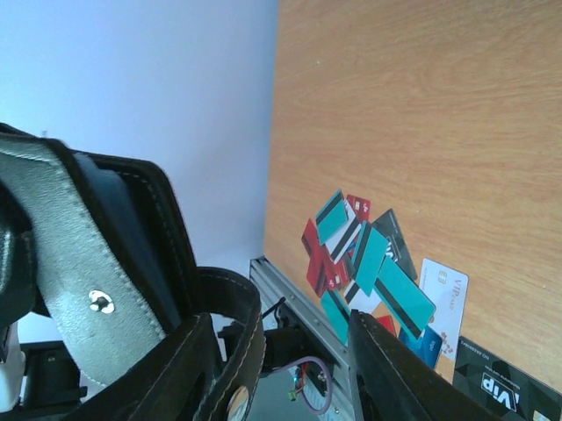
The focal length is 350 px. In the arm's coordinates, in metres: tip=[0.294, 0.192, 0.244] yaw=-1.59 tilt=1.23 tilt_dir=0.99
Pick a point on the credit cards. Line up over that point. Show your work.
Credit cards: at (360, 254)
Where the gripper would land: (280, 330)
Offset right in the picture ≈ -0.293 m (measured parallel to the ground, though from here the point appears right of the landing spot)
Offset up in the picture ≈ -0.001 m
Picture right, in the arm's axes = (cos(yaw), sin(yaw)) = (cos(-1.59), sin(-1.59)) = (-0.019, -1.000)
Picture up, in the arm's axes = (-sin(yaw), cos(yaw)) = (1.000, -0.019)
Move = offset right · picture right + offset up · picture up = -0.293 · (-0.019, -1.000) + (-0.001) · (1.000, -0.019) = (0.005, 0.293) m
Target = tip + move = (0.294, 0.192) + (0.005, 0.293) = (0.299, 0.485) m
Length of the move = √(0.005² + 0.293²) = 0.293 m
Lined up before moving (within 0.02 m)? 0.293 ≥ 0.02, so no
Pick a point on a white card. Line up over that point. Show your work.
White card: at (443, 294)
Where the gripper would land: (280, 330)
Offset right in the picture ≈ -0.161 m (measured parallel to the ground, though from here the point appears right of the landing spot)
Offset up in the picture ≈ -0.031 m (measured parallel to the ground, though from here the point appears above the landing spot)
Picture right, in the arm's axes = (cos(yaw), sin(yaw)) = (cos(-1.59), sin(-1.59)) = (-0.019, -1.000)
Picture up, in the arm's axes = (-sin(yaw), cos(yaw)) = (1.000, -0.019)
Move = offset right · picture right + offset up · picture up = -0.161 · (-0.019, -1.000) + (-0.031) · (1.000, -0.019) = (-0.028, 0.162) m
Target = tip + move = (0.294, 0.192) + (-0.028, 0.162) = (0.266, 0.354) m
Length of the move = √((-0.028)² + 0.162²) = 0.164 m
Lined up before moving (within 0.02 m)? 0.164 ≥ 0.02, so no
